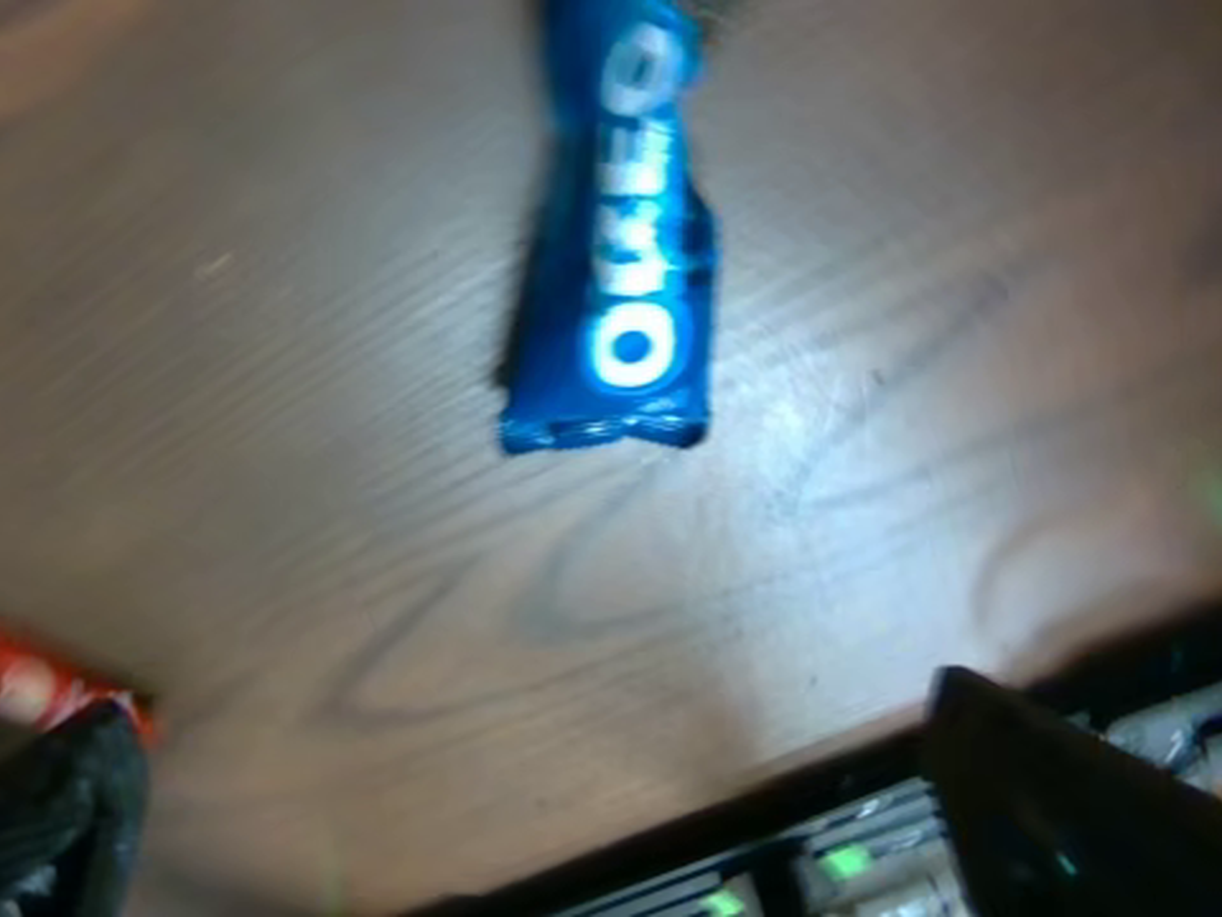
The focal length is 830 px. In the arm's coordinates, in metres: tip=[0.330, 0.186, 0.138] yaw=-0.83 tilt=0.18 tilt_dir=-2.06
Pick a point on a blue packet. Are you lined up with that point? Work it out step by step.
Blue packet: at (612, 329)
Spot straight below the gripper: (481, 261)
Error right in the picture ≈ 0.029 m
Error up in the picture ≈ -0.004 m
Picture right, in the arm's axes = (cos(yaw), sin(yaw)) = (cos(-0.83), sin(-0.83)) = (0.675, -0.738)
Picture up, in the arm's axes = (-sin(yaw), cos(yaw)) = (0.738, 0.675)
Move = error right × picture right + error up × picture up = 0.029 × (0.675, -0.738) + (-0.004) × (0.738, 0.675) = (0.017, -0.024) m
Target = tip + move = (0.330, 0.186) + (0.017, -0.024) = (0.347, 0.162) m
Length of the move = √(0.017² + (-0.024)²) = 0.029 m
Lined up (within 0.02 m)? 0.029 ≥ 0.02, so no
